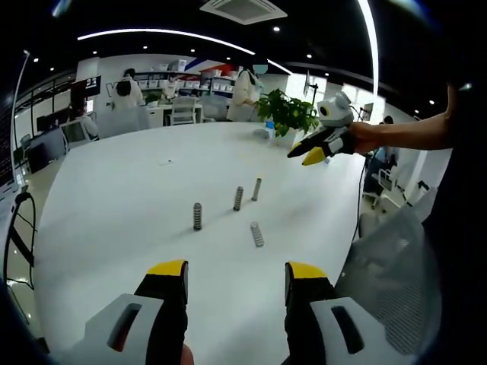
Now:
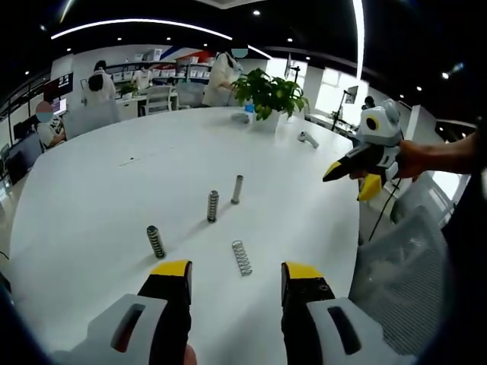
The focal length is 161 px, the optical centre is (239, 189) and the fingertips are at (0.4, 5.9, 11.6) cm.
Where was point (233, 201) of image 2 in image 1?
[253, 198]
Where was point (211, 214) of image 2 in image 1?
[237, 204]
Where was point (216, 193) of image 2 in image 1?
[241, 188]
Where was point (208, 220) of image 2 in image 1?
[233, 209]
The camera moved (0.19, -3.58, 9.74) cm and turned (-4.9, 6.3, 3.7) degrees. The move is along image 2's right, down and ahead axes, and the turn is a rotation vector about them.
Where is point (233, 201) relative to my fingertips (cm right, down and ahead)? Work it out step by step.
Same point in image 1: (253, 198)
Lens distortion: small
Without the rotation = (253, 198) rotated by (4.9, -6.3, -3.7) degrees = (235, 184)
Parallax in y = 184 - 201 = -17 px
Pixels from centre = 184 - 189 = -5 px
Depth = (focal length * move down - pixels from centre * move ahead) / parallax = (161 * (-3.58) - (-5) * 9.74) / (-17) = (-576.38 - (-48.7)) / (-17) = -527.68 / (-17) = 31.0 cm
Right of the camera = (x - centre x) * depth / focal length = (233 - 239) * 31.0 / 161 = -1.2 cm
Down from the camera = (y - centre y) * depth / focal length = (201 - 189) * 31.0 / 161 = 2.3 cm
Offset = (right, down, depth) - fingertips = (-1.2, 2.3, 31.0) - (0.4, 5.9, 11.6) = (-1.6, -3.6, 19.4) cm
If I closed now, would that point be between the fingertips? no
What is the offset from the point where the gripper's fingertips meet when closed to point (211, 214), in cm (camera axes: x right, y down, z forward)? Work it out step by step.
Same point in image 1: (237, 204)
Lens distortion: small
Without the rotation = (237, 204) rotated by (4.9, -6.3, -3.7) degrees = (220, 191)
Parallax in y = 191 - 214 = -23 px
Pixels from centre = 191 - 189 = 2 px
Depth = (focal length * move down - pixels from centre * move ahead) / parallax = (161 * (-3.58) - 2 * 9.74) / (-23) = (-576.38 - 19.48) / (-23) = -595.86 / (-23) = 25.9 cm
Right of the camera = (x - centre x) * depth / focal length = (211 - 239) * 25.9 / 161 = -4.5 cm
Down from the camera = (y - centre y) * depth / focal length = (214 - 189) * 25.9 / 161 = 4.0 cm
Offset = (right, down, depth) - fingertips = (-4.5, 4.0, 25.9) - (0.4, 5.9, 11.6) = (-4.9, -1.9, 14.3) cm
If I closed now, would that point be between the fingertips? no
